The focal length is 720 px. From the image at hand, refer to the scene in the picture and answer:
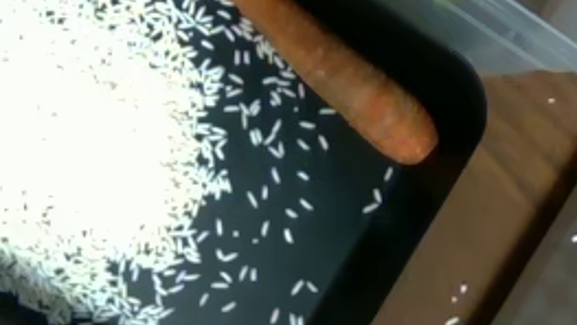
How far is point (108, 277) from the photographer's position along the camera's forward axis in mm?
299

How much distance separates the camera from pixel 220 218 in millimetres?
306

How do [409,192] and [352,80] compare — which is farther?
[409,192]

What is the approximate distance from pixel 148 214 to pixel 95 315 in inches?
1.79

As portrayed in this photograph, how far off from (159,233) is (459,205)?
13.3 cm

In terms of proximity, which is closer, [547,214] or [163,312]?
[163,312]

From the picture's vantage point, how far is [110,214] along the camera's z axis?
0.981 ft

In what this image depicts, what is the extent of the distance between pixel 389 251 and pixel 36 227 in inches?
5.74

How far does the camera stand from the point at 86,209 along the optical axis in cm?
29.7

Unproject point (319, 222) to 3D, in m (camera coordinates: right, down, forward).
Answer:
(0.013, 0.025, 0.312)

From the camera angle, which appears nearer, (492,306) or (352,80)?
(352,80)

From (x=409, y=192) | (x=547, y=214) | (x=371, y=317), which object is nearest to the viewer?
(x=371, y=317)

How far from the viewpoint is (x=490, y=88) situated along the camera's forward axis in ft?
1.07

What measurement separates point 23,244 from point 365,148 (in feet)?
0.49

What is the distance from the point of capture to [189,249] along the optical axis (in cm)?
30.4

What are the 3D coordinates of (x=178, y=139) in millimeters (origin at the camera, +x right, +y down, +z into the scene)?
(-47, -10, 303)

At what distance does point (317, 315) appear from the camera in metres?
0.31

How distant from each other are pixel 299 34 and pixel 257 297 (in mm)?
112

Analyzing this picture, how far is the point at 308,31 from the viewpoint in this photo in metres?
0.29

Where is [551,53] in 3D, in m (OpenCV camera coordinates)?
(0.086, -0.036, 0.232)

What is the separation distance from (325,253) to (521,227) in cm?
9.1

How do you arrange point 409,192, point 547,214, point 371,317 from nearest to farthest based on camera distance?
point 371,317, point 409,192, point 547,214

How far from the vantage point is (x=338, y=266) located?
0.31m
